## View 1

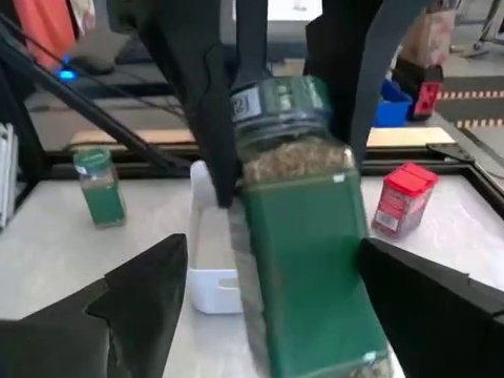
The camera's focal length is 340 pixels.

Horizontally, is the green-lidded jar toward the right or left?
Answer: left
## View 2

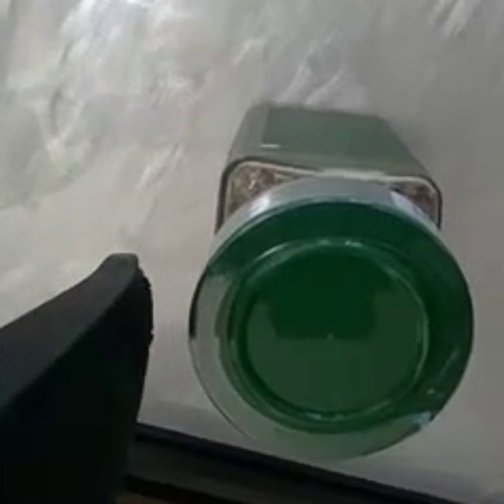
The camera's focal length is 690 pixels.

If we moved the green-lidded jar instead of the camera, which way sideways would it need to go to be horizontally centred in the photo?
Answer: left
